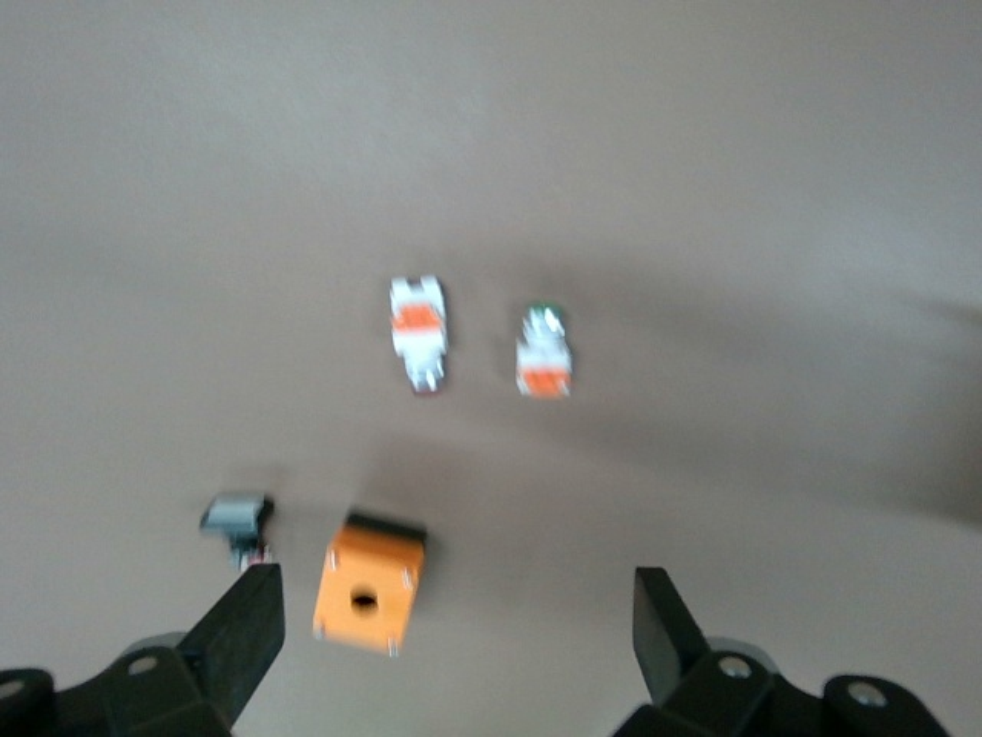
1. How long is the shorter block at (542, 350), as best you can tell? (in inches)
2.8
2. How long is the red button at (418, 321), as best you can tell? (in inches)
3.3
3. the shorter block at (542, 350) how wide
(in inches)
1.6
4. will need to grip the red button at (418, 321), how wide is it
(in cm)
4.0
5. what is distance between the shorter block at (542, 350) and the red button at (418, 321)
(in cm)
9.3
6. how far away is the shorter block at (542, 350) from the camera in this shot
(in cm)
43.8
